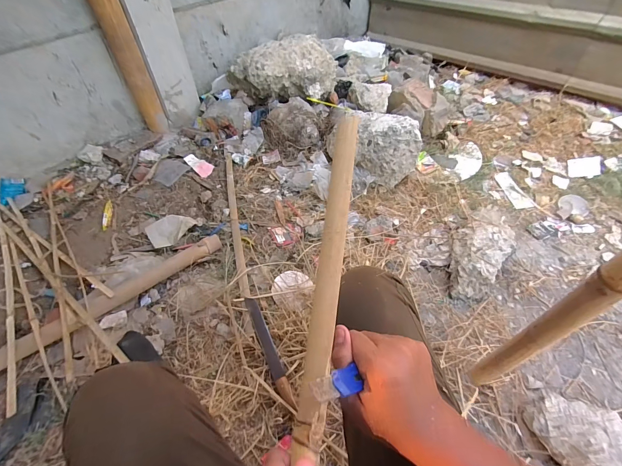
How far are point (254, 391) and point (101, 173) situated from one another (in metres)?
1.030

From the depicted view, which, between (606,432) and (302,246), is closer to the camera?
(606,432)

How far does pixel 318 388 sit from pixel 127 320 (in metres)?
0.807

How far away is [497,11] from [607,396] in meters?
1.612

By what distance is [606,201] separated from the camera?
3.644ft

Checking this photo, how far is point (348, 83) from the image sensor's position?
1.415 m

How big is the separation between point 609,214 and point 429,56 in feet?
4.049

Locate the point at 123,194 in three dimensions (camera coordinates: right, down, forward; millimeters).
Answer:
(-694, -141, 1142)

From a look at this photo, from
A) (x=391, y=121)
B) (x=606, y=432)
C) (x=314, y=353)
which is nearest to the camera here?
(x=314, y=353)

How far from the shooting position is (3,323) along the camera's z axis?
0.811 m

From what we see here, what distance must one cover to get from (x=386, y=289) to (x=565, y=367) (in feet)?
2.339

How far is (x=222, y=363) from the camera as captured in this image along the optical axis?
2.537ft

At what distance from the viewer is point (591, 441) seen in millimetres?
622

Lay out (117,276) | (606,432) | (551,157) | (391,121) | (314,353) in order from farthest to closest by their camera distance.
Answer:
(551,157) → (391,121) → (117,276) → (606,432) → (314,353)

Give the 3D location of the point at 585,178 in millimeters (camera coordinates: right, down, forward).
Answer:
(1061, -209, 1192)

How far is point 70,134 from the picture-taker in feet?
3.870

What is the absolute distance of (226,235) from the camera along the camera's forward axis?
101.6 cm

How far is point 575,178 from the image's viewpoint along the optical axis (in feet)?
3.963

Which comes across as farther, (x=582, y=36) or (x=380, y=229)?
(x=582, y=36)

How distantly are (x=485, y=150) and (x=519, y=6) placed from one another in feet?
2.242

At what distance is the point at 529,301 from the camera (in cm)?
90.4

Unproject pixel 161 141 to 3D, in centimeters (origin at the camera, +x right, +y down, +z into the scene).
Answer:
(-63.6, -39.0, 130.9)

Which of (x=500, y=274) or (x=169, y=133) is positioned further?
(x=169, y=133)
